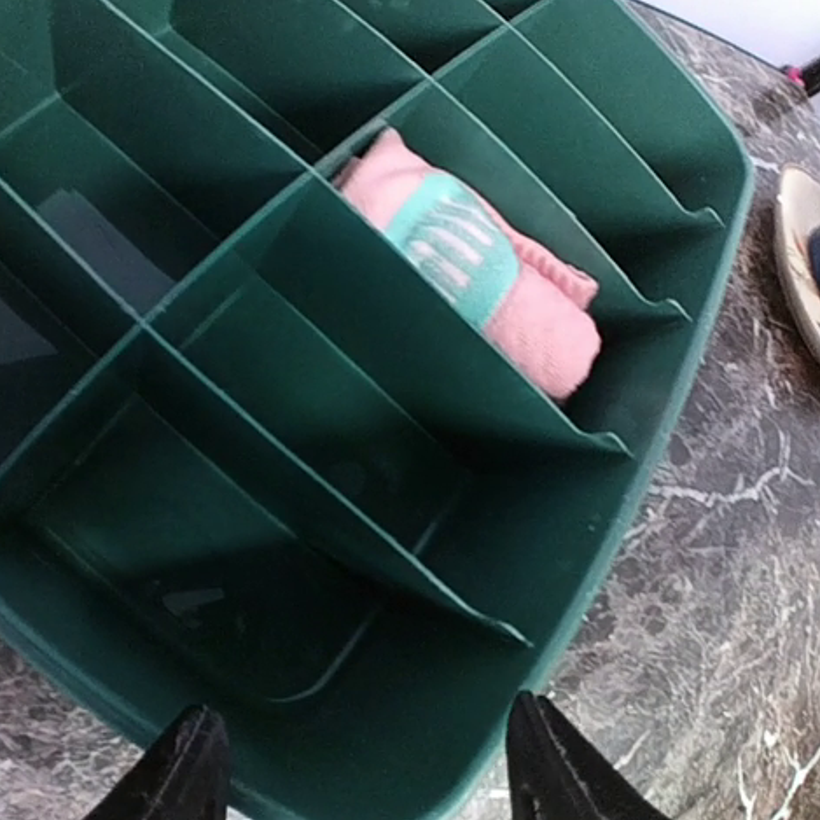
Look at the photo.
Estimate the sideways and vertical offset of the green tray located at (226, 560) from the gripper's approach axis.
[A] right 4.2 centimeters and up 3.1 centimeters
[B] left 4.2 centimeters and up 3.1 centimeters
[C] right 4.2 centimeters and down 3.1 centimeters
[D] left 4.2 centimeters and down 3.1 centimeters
D
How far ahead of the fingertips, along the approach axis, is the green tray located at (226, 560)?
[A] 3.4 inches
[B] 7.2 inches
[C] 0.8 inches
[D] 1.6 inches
A
